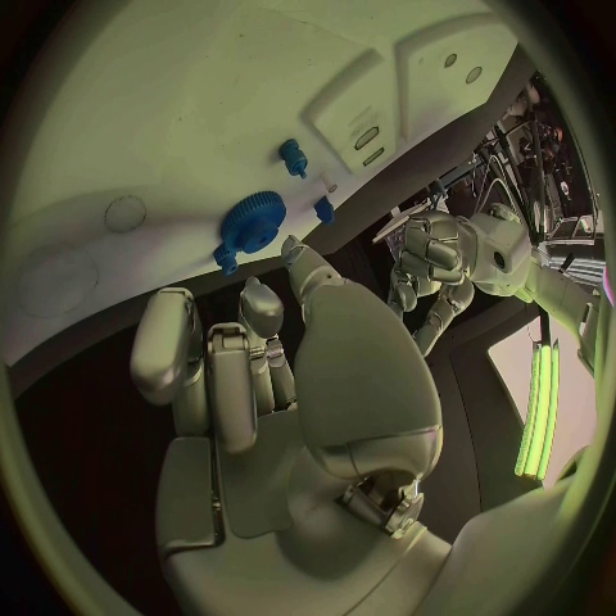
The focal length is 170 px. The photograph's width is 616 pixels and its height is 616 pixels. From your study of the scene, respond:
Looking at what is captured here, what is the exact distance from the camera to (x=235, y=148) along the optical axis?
0.239ft

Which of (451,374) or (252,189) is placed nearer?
(252,189)

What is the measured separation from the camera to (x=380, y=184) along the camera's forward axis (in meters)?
0.245

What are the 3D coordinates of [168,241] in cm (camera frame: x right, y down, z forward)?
(-9.4, -3.7, 9.6)

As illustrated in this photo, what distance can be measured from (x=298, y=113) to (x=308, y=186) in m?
0.080

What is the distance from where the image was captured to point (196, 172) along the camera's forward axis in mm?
70

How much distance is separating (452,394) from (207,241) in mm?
2421

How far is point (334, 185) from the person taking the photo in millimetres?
140

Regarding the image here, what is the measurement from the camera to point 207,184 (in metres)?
0.081

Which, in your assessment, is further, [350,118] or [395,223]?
[395,223]

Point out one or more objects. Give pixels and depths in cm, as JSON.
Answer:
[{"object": "gear", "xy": [250, 222], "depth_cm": 12.8}, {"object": "small blue peg", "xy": [294, 157], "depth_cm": 9.1}]

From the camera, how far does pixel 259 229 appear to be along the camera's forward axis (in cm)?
13.1

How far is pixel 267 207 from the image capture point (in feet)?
0.407

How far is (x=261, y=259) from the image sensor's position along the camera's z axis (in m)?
0.279

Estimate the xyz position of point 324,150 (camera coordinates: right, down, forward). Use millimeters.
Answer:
(16, -98, 113)

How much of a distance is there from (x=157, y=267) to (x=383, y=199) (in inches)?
16.43

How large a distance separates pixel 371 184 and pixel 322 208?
0.356 feet

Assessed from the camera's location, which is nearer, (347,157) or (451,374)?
(347,157)
